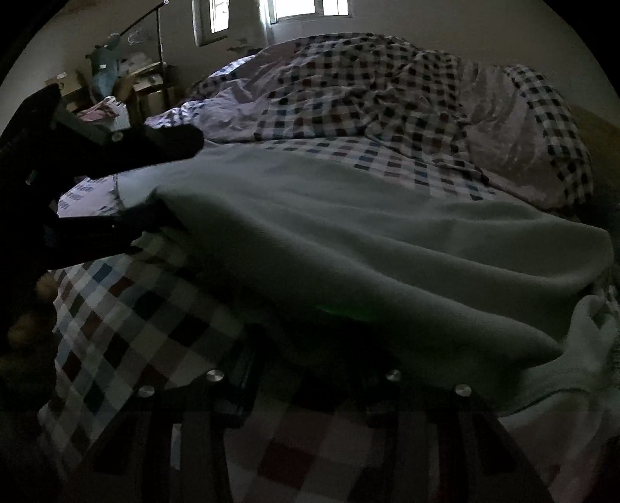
> Compare the depth of the surface at <498, 183> and the surface at <109, 277>. Which is farther?
surface at <498, 183>
> Distance of the surface at <301, 414> from the lens? Give it in cm.
11.2
> Which is the closer of the two, the surface at <275, 323> or the surface at <410, 366>?
surface at <410, 366>
> quick q: the surface at <240, 244> under 6cm from the cam? Answer yes or no.
No
> In this picture, how far from the camera is the surface at <256, 454>? Give it in cm.
9.5
> Now find how far the surface at <109, 277> is from the surface at <275, 323>. Give it in cm.
19.2
> Report the point-to-point distance between the surface at <410, 366> and the surface at <301, 414>. Give it in cm.
6.3
